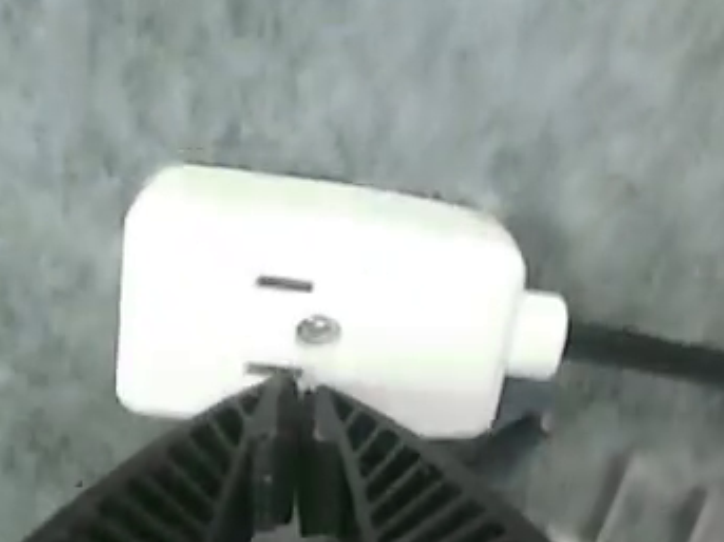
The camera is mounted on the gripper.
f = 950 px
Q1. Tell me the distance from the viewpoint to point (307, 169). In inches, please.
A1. 4.4 inches

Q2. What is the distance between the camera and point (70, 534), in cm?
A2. 9.4 centimeters

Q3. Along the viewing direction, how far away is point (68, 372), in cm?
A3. 12.0 centimeters

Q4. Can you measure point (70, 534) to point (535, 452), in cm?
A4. 5.9 centimeters

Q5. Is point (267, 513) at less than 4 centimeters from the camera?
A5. no

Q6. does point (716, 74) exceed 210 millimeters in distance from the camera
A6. no

